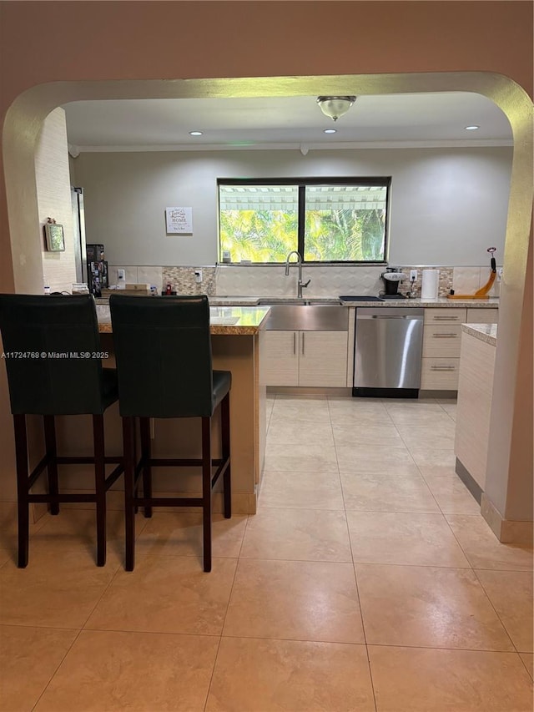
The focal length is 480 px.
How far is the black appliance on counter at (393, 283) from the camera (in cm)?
483.2
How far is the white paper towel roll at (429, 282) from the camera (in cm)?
477.0
